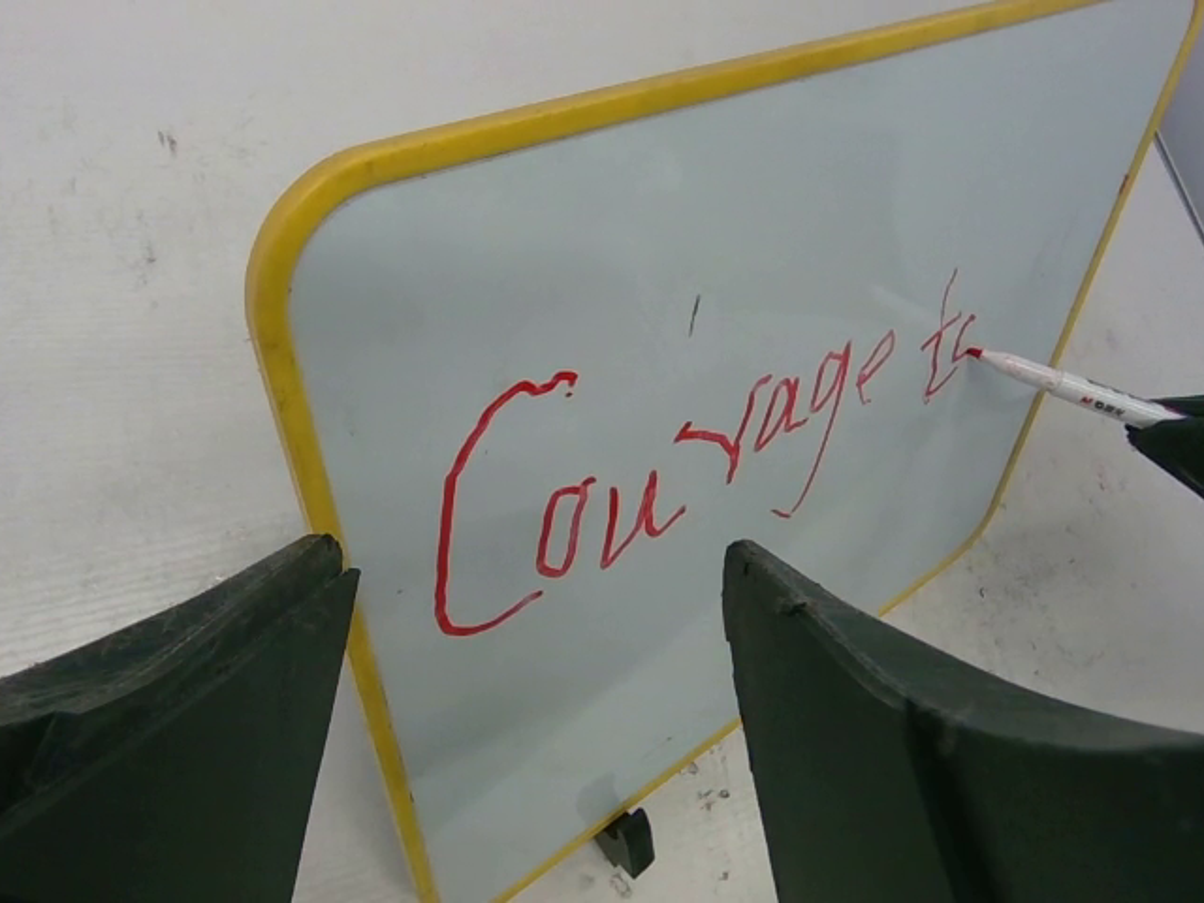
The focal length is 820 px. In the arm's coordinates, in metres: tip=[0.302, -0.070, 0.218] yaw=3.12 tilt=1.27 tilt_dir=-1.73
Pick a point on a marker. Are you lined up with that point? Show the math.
Marker: pixel (1052, 380)
Where the gripper would land, going straight down: (453, 601)
Gap right in the image ~ 0.225 m
Gap up in the image ~ 0.100 m
Image right, in the arm's axes = (cos(yaw), sin(yaw)) = (cos(3.12), sin(3.12)) = (-1.000, 0.022)
Image up, in the arm's axes = (-sin(yaw), cos(yaw)) = (-0.022, -1.000)
Move = gap right * image right + gap up * image up = 0.225 * (-1.000, 0.022) + 0.100 * (-0.022, -1.000) = (-0.227, -0.095) m
New position = tip + move = (0.302, -0.070) + (-0.227, -0.095) = (0.075, -0.165) m
Length of the move = sqrt((-0.227)**2 + (-0.095)**2) = 0.246 m
Lined up (within 0.02 m)? 0.246 >= 0.02, so no
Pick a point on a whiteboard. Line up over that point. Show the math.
Whiteboard: pixel (625, 300)
Where the gripper would land, going straight down: (453, 601)
Gap right in the image ~ 0.023 m
Gap up in the image ~ 0.062 m
Image right, in the arm's axes = (cos(yaw), sin(yaw)) = (cos(3.12), sin(3.12)) = (-1.000, 0.022)
Image up, in the arm's axes = (-sin(yaw), cos(yaw)) = (-0.022, -1.000)
Move = gap right * image right + gap up * image up = 0.023 * (-1.000, 0.022) + 0.062 * (-0.022, -1.000) = (-0.024, -0.061) m
New position = tip + move = (0.302, -0.070) + (-0.024, -0.061) = (0.278, -0.131) m
Length of the move = sqrt((-0.024)**2 + (-0.061)**2) = 0.066 m
Lined up before the move (within 0.02 m)? 0.066 >= 0.02, so no
